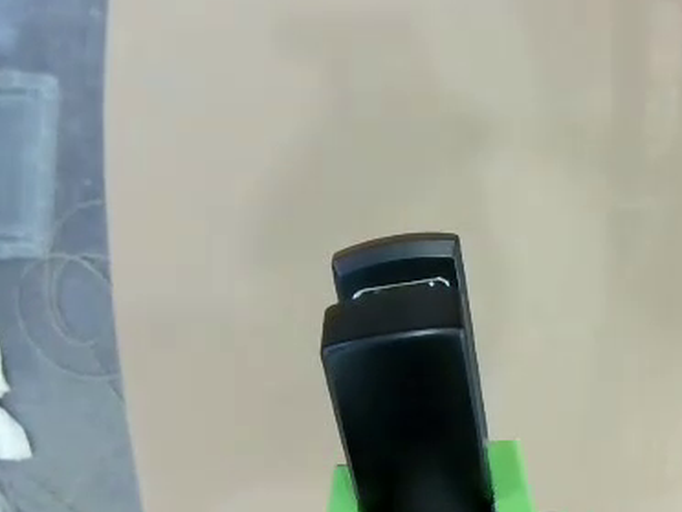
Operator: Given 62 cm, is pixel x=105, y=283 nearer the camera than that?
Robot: No
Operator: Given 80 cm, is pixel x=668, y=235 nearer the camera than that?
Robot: Yes
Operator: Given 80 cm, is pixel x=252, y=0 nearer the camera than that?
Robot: Yes
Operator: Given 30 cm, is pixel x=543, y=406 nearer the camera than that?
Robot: No
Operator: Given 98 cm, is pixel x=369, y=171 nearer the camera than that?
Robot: Yes
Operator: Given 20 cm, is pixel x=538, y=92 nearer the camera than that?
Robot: No
